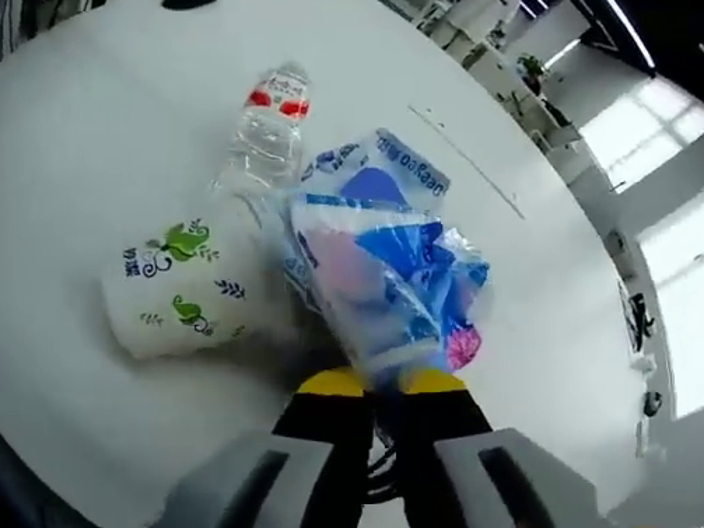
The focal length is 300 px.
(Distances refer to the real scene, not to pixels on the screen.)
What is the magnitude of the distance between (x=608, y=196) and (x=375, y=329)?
1.980 m

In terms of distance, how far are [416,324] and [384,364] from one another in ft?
0.062

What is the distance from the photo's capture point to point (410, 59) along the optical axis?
1.731 feet

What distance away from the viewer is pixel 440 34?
1.930m

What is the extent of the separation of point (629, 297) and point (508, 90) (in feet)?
8.288

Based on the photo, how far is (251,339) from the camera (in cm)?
17.0

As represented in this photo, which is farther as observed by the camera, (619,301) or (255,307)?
(619,301)

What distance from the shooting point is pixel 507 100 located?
2.594m

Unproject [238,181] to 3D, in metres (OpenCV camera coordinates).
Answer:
(-0.070, -0.048, 0.165)

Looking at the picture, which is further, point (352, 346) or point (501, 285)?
point (501, 285)

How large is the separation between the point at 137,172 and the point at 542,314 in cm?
51.2

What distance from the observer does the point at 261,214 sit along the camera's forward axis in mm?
136

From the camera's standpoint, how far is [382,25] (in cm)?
55.6

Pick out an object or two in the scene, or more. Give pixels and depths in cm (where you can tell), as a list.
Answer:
- blue-and-white plastic bag [381,256]
- water bottle [265,133]
- paper cup [175,289]: 10.7 cm
- white table [66,137]

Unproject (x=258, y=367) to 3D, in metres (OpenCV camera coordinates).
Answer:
(-0.057, 0.063, 0.165)

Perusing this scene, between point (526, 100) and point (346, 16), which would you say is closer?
point (346, 16)

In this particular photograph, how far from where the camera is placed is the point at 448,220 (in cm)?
32.9

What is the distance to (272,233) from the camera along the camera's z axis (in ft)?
0.441
